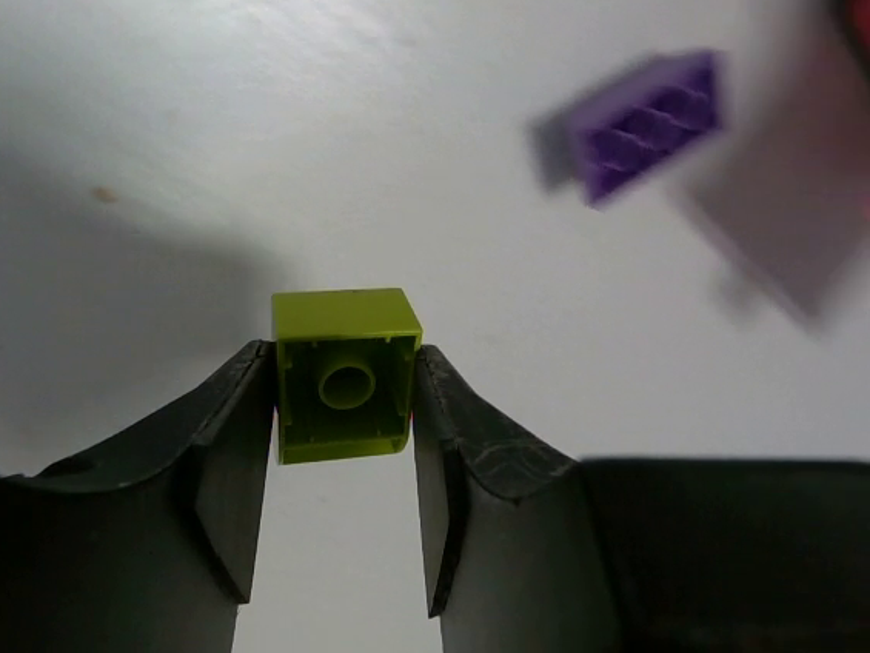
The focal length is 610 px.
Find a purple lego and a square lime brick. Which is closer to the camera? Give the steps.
Purple lego: pixel (632, 128), depth ≈ 21.7 cm
Square lime brick: pixel (348, 344), depth ≈ 13.5 cm
Depths: 13.5 < 21.7
Answer: square lime brick
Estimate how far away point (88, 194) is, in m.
0.172
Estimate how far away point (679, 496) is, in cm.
3.2
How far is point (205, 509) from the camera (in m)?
0.082
